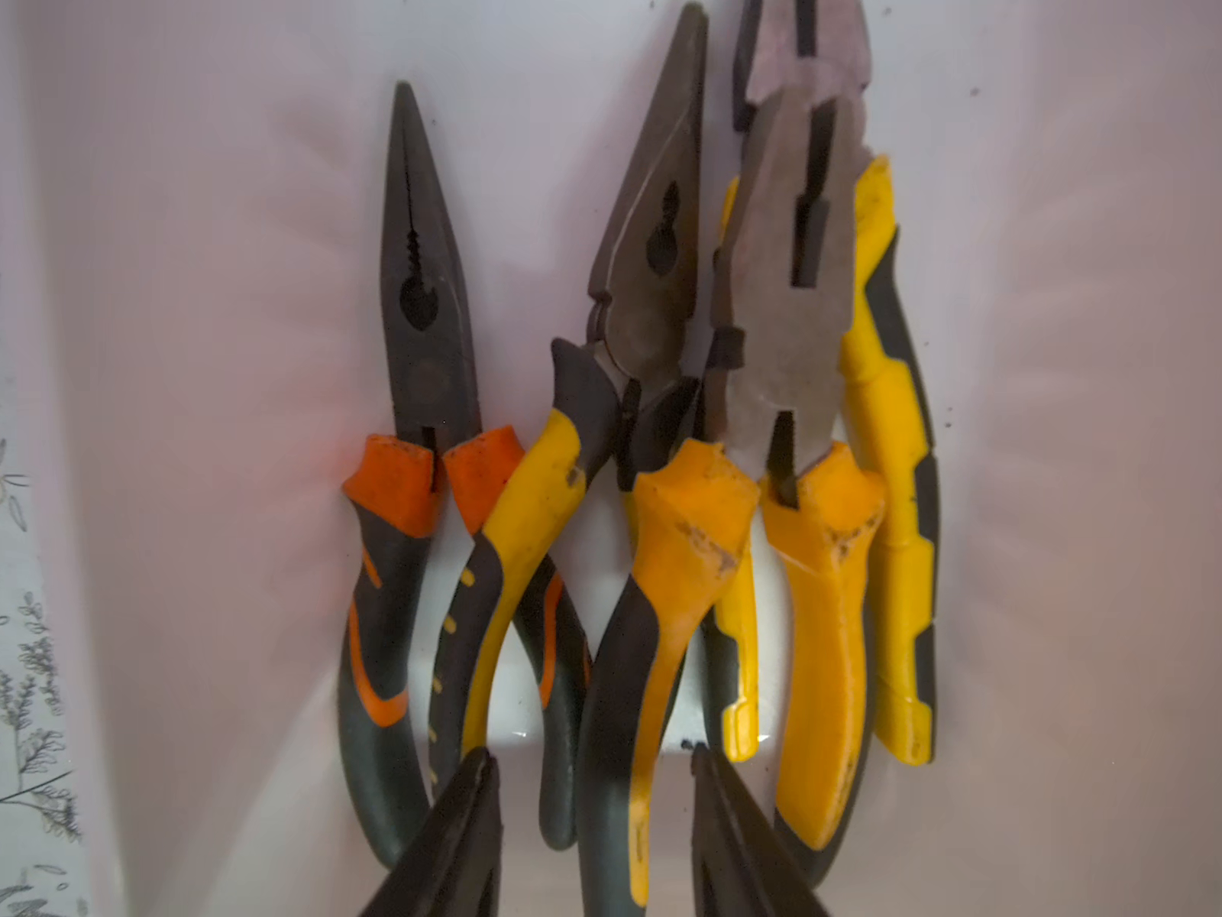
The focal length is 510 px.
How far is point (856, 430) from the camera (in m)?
0.10
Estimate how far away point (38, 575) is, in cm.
13.2
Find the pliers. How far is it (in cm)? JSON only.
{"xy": [788, 253], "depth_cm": 8.9}
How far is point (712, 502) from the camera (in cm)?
8.8
